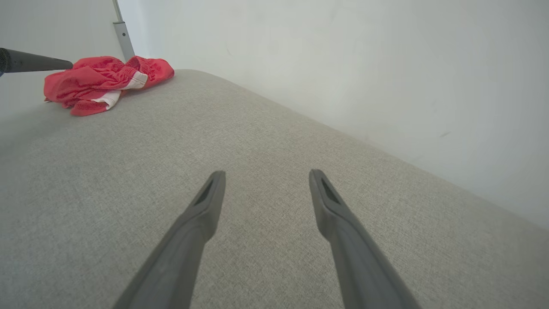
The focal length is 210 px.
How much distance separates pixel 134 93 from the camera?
367 mm

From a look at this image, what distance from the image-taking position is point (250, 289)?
142 millimetres

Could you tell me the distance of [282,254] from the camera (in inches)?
6.35

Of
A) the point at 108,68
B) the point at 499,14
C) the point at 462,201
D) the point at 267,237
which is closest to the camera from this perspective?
the point at 267,237

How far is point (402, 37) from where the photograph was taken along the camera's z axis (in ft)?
1.10

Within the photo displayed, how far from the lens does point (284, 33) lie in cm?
47.0

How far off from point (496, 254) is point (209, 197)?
25.2 cm

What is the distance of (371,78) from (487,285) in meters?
0.36

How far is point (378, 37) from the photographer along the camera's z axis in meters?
0.36

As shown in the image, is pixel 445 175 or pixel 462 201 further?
pixel 445 175

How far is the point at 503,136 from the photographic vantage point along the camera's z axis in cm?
30.7

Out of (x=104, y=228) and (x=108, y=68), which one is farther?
(x=108, y=68)

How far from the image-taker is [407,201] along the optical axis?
0.709 ft

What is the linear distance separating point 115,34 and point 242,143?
0.97 m

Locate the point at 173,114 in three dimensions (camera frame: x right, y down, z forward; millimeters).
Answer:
(-149, -83, 308)

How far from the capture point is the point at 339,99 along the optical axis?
457 mm

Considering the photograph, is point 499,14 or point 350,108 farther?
point 350,108

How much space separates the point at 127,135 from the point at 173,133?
58mm

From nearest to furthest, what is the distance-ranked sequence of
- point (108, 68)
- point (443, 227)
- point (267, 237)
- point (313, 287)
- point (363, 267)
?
point (363, 267)
point (313, 287)
point (267, 237)
point (443, 227)
point (108, 68)

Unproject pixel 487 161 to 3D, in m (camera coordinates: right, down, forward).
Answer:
(0.351, -0.016, 0.333)

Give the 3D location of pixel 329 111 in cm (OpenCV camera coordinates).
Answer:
(12.7, -13.7, 48.5)

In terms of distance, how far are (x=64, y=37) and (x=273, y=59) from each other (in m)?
0.81

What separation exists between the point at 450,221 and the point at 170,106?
0.39 meters
